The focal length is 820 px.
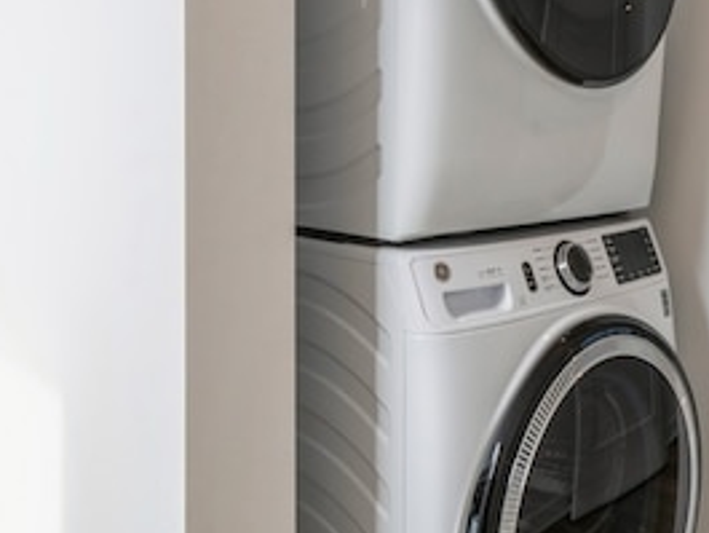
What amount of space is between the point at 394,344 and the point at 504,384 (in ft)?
0.53

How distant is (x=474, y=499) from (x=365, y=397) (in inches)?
8.0

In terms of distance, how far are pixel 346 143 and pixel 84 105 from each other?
34cm

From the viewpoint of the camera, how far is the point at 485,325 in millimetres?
1132

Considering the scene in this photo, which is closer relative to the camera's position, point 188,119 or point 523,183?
point 188,119

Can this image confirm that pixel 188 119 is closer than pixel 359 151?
Yes

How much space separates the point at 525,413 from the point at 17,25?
957 mm

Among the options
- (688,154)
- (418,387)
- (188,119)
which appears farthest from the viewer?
(688,154)

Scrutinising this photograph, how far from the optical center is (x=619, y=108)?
130cm

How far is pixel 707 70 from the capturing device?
57.4 inches

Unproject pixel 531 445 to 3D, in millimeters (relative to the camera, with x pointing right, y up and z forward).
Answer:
(248, -245, 1144)

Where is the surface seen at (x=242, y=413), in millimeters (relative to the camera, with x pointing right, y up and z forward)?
(-116, -162, 1017)

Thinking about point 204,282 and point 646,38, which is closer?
point 204,282

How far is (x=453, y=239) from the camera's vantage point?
122cm

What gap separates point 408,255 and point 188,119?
0.36 metres

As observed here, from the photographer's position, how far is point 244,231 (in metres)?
0.98

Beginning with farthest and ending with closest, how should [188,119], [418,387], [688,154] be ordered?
1. [688,154]
2. [418,387]
3. [188,119]

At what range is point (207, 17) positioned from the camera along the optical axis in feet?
3.03

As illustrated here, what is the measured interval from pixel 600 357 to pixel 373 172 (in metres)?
0.44

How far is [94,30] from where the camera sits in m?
1.10

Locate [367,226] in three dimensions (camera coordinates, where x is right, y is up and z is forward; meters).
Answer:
(0.03, 0.06, 1.18)

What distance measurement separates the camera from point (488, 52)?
1.10m

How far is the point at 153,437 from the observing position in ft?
3.39
